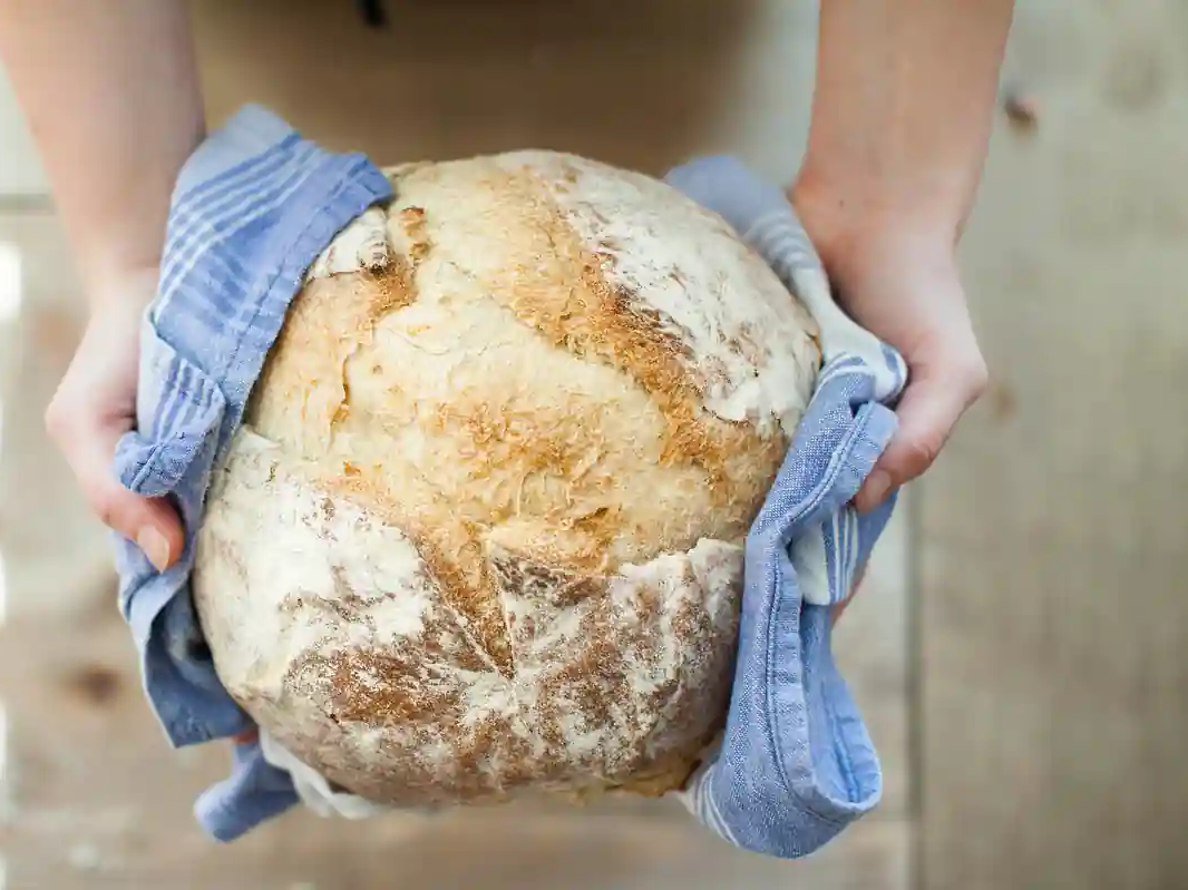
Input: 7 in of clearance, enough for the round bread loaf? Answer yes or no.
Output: no
